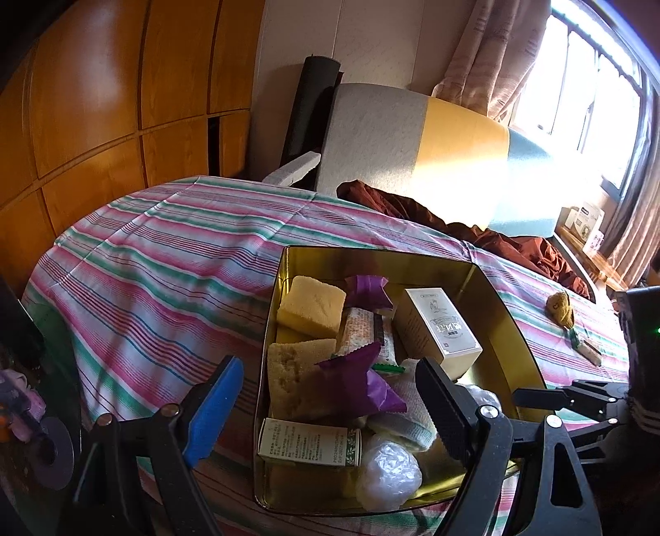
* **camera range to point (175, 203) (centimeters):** 47.1
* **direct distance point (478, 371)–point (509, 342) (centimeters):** 5.4
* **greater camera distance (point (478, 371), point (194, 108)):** point (194, 108)
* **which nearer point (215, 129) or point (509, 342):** point (509, 342)
